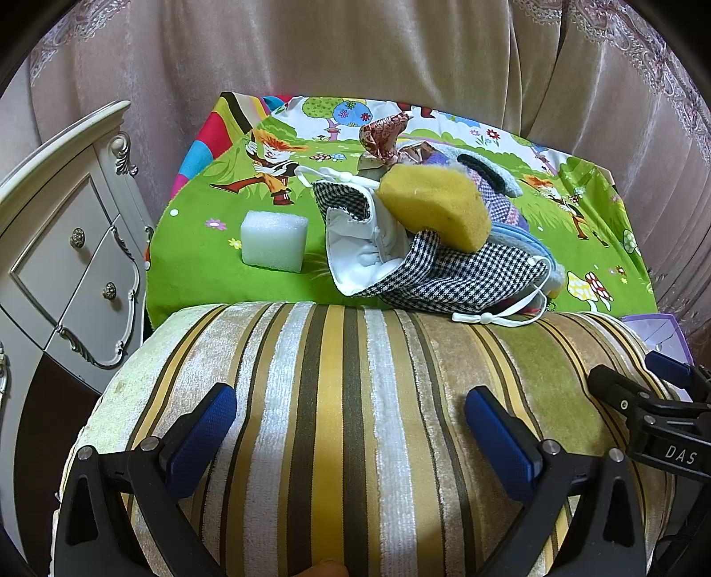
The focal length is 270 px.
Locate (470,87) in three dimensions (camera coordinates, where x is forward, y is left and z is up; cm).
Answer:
(48.1, -30.9, 56.4)

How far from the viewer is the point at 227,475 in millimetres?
79

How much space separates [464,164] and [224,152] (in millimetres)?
328

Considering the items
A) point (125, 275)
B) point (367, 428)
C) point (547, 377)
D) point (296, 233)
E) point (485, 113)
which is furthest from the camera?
point (485, 113)

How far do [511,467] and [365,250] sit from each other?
0.139 m

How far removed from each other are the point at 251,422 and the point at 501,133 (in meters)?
0.868

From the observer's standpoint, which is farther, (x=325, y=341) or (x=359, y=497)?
(x=325, y=341)

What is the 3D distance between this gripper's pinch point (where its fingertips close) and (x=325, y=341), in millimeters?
21

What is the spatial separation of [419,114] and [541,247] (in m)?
0.624

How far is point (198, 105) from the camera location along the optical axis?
424 millimetres

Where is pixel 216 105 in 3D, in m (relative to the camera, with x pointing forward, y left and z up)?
(0.307, 0.212, 0.319)

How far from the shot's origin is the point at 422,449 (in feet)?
0.290

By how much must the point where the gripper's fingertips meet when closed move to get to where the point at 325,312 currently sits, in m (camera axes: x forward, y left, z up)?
(0.028, 0.014, 0.031)

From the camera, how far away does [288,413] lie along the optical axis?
0.336 feet

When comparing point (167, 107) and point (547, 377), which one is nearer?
point (547, 377)

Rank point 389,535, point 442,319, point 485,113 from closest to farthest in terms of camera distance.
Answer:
point 389,535
point 442,319
point 485,113

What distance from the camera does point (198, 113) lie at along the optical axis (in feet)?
1.448

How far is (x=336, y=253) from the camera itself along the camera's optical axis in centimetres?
17.1

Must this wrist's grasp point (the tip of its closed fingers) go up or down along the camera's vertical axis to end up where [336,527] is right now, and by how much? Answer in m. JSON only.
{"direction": "down", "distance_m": 0.035}

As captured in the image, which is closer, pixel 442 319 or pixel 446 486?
pixel 446 486

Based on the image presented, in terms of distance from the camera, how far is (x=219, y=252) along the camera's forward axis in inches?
9.37

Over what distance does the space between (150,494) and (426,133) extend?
0.764m

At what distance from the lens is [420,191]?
128mm

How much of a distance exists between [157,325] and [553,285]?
14.57 inches

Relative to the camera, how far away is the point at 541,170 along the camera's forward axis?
0.535m

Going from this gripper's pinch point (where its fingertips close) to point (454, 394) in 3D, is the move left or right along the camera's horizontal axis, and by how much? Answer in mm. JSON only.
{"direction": "right", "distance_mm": 46}

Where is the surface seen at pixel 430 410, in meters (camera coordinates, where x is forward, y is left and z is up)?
(0.103, -0.033, -0.042)
